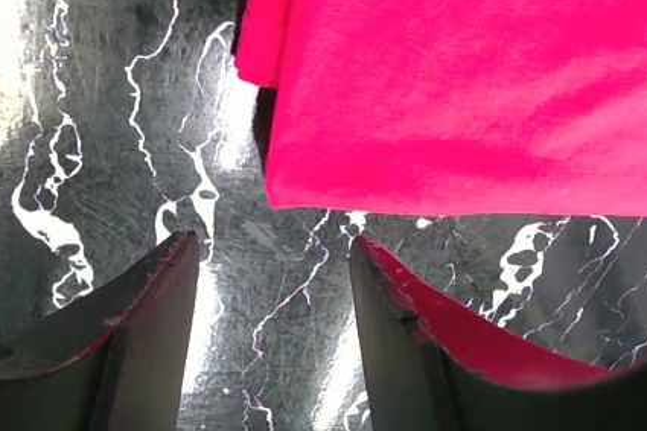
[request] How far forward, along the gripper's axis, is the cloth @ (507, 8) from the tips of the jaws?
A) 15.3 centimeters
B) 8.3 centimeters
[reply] B) 8.3 centimeters
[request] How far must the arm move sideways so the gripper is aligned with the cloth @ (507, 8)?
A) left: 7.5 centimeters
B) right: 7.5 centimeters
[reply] B) right: 7.5 centimeters
